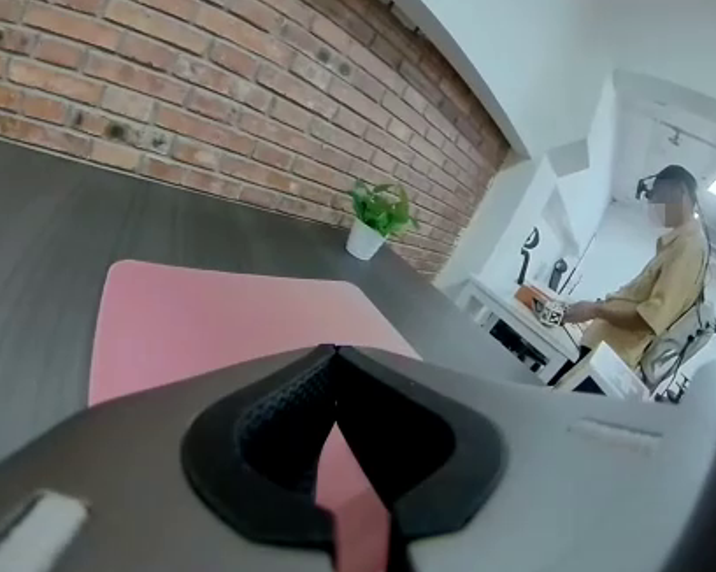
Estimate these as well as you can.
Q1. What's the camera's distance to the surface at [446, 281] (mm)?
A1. 1487 mm

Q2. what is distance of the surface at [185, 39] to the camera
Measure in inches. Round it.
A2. 13 in

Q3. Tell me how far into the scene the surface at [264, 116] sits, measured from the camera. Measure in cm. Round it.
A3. 52 cm

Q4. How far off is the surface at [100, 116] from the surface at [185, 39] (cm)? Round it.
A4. 25 cm

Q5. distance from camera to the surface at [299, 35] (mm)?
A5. 429 mm

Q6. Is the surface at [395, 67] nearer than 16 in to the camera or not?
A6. no

